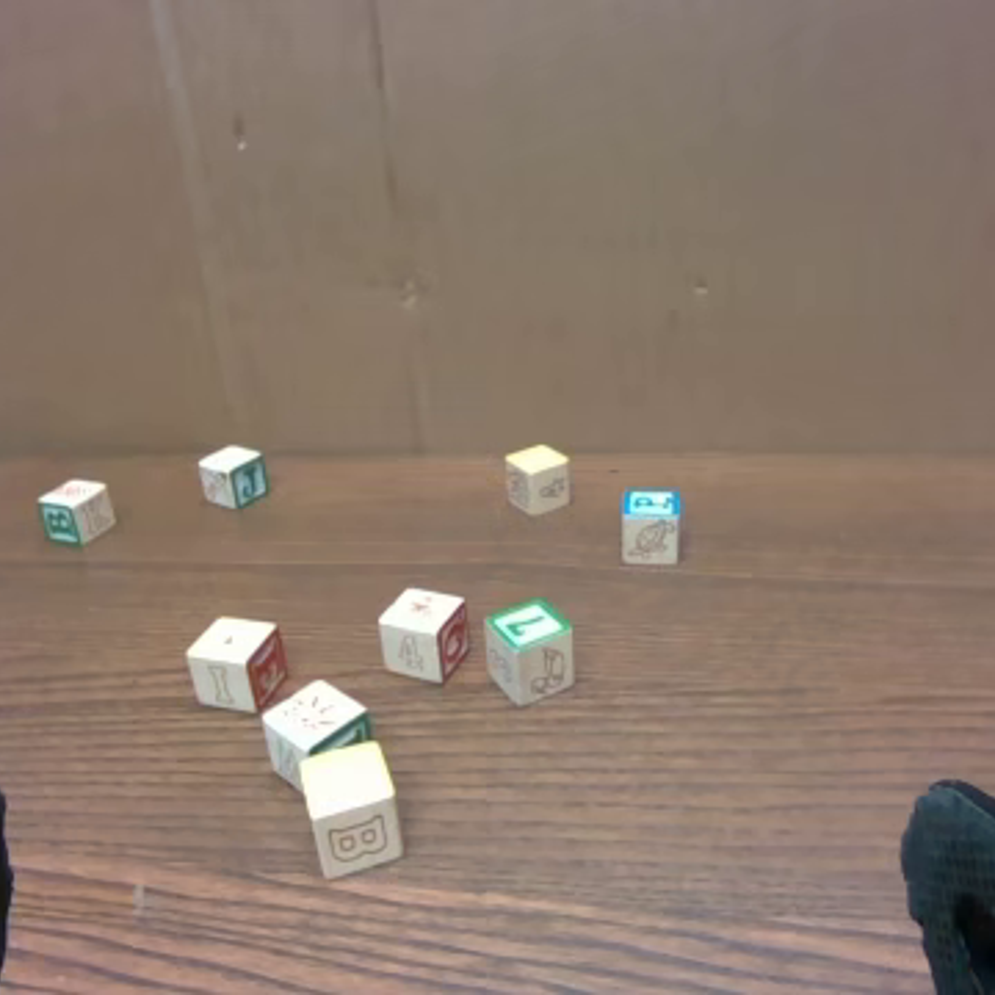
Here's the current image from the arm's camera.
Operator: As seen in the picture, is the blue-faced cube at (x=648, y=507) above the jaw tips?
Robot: Yes.
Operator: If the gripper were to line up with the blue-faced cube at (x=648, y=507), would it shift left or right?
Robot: Pretty sure it's right.
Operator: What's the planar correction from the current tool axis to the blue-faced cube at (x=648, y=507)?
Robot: You'd move 0.088 m right and 0.135 m down.
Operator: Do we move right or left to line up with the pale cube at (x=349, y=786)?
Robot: That's left.
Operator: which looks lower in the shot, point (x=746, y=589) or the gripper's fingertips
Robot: The gripper's fingertips are lower in the shot.
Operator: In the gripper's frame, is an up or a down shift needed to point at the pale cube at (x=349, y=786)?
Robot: It's down.
